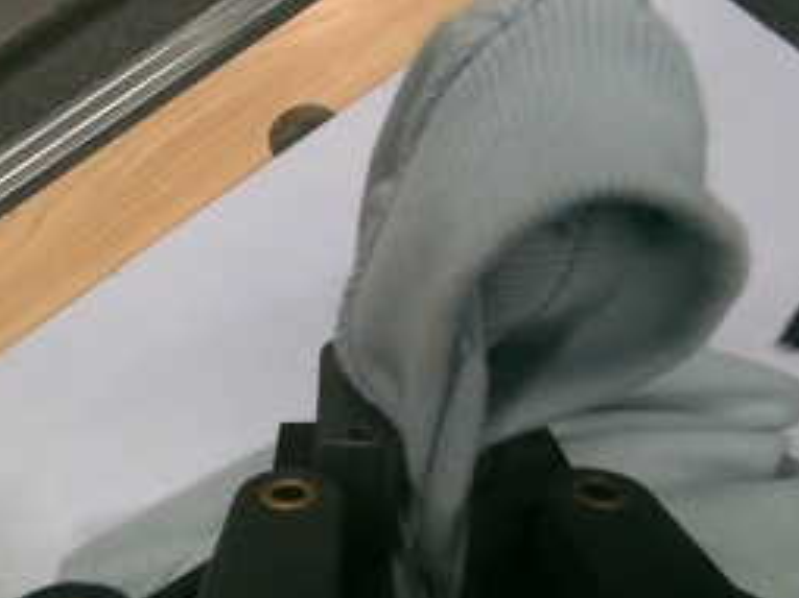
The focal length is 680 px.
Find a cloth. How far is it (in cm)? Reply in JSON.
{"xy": [543, 280], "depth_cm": 7.7}
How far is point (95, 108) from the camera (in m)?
1.206
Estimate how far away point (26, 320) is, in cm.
41.5
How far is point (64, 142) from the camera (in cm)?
119.9
